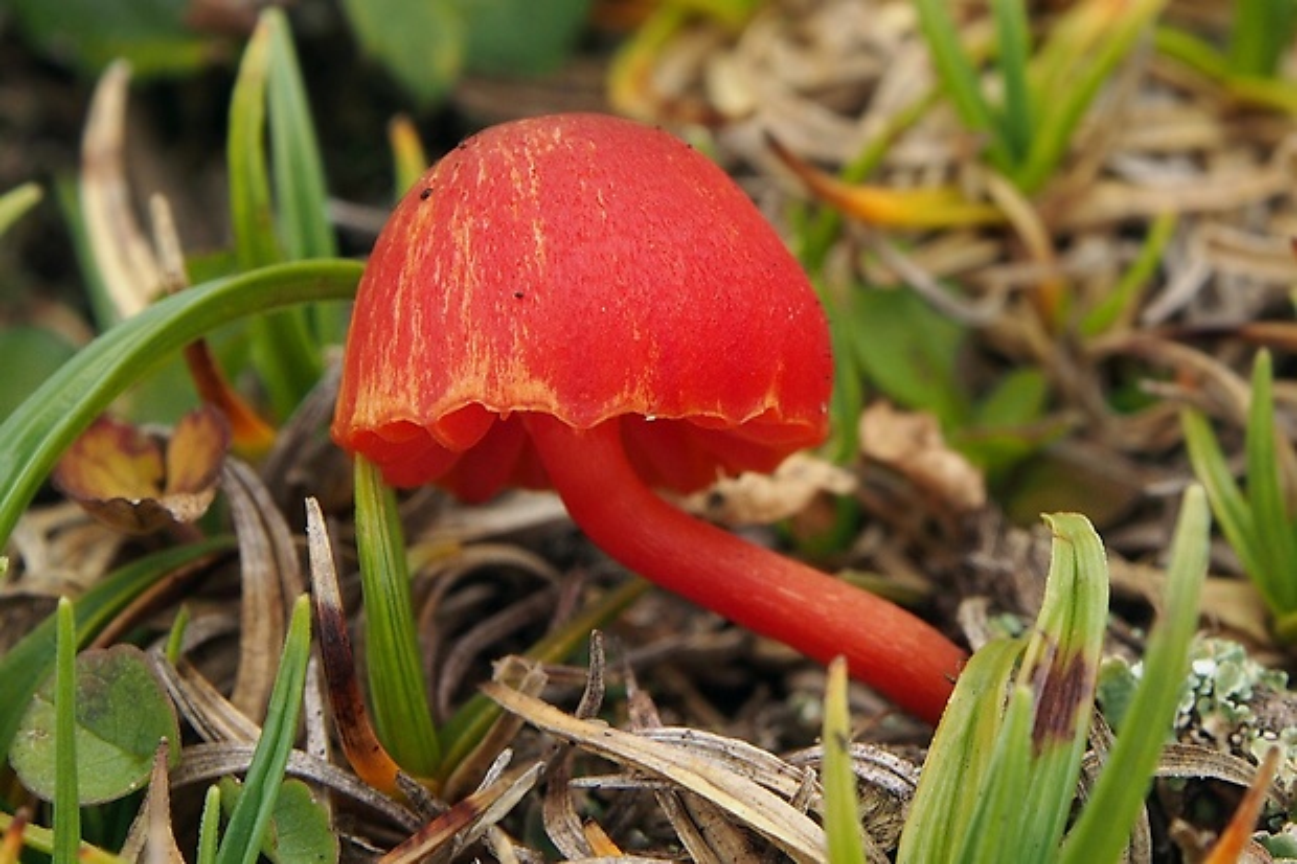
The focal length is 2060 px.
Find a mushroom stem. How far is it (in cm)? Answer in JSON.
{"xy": [743, 574], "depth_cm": 12.6}
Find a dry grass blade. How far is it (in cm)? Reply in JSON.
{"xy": [680, 775], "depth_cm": 11.8}
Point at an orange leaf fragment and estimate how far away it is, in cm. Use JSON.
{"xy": [145, 471], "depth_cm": 13.4}
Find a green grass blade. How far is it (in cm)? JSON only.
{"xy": [256, 226], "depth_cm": 14.4}
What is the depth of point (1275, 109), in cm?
17.6
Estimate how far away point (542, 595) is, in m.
0.144
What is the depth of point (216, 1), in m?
0.182
